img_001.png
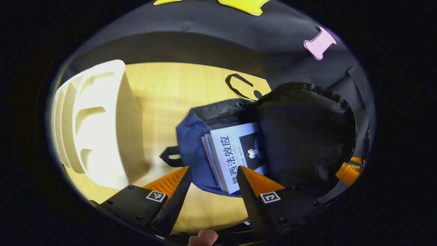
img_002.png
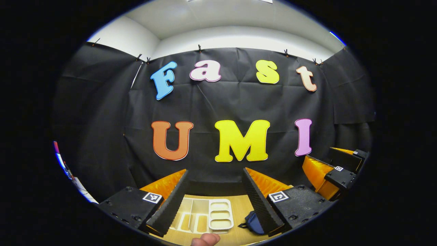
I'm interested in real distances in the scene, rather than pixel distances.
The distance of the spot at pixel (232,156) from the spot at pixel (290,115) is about 498 mm.
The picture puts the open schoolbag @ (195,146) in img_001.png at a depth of 241 mm.
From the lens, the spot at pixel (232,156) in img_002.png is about 631 mm away.
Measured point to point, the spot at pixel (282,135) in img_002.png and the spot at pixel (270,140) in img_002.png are 94 mm apart.
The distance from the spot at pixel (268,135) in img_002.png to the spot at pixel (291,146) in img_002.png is 196 mm.
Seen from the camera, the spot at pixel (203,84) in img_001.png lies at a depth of 355 mm.
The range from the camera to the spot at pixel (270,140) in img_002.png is 638 mm.
